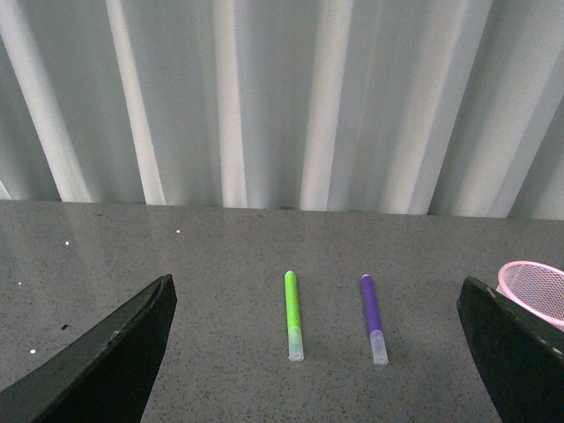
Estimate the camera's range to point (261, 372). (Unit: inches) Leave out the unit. 14.7
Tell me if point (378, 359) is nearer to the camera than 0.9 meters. Yes.
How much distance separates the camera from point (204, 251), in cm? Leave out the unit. 54.9
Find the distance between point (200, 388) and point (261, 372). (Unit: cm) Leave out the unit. 6.4
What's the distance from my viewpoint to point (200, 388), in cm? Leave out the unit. 35.4
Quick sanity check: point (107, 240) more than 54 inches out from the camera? No.
